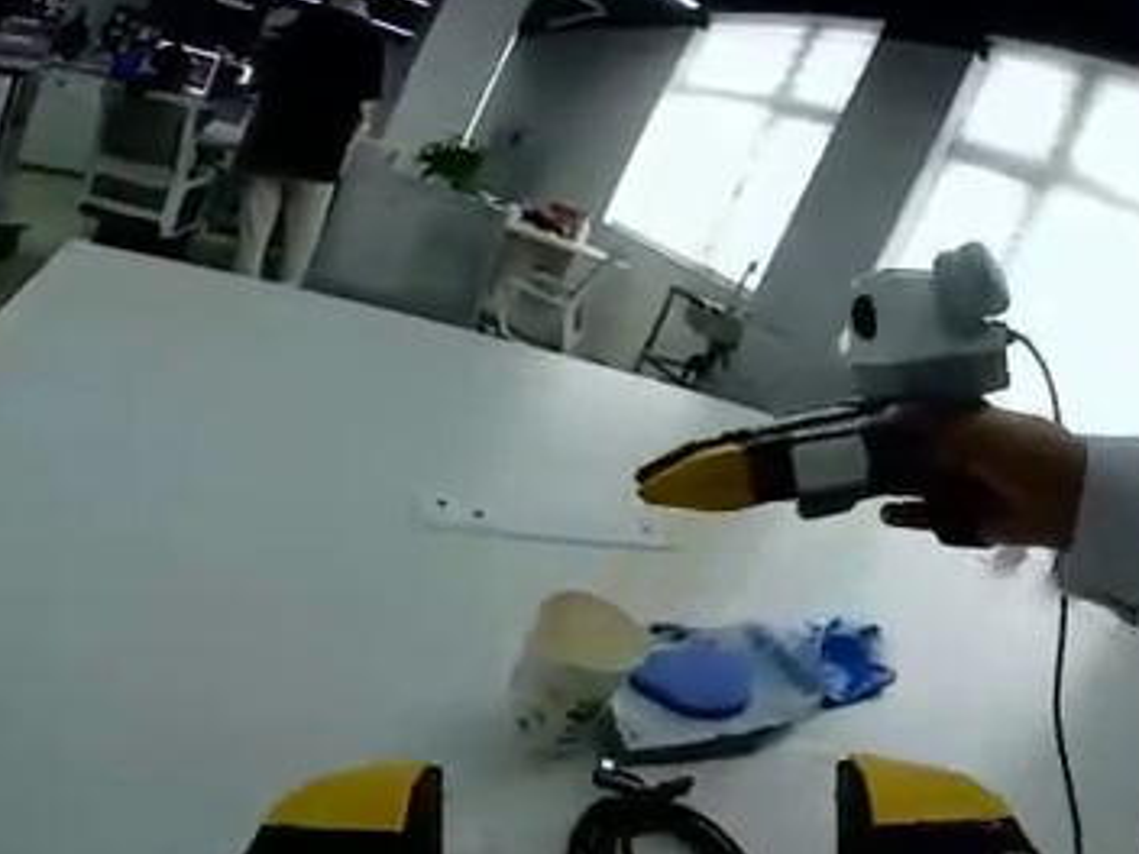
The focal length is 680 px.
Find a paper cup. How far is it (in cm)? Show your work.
Position in the image: (593, 629)
Opposite edges: (526, 639), (606, 700)
Span in the image = sqrt((606 - 526)^2 + (700 - 639)^2) = 101 px
Actual span: about 5.4 cm
Depth = focal length * actual span / span in the image = 680 * 5.4 / 101 = 36.4 cm
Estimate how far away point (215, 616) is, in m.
0.34
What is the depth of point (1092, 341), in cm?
216.2
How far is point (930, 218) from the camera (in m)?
2.77
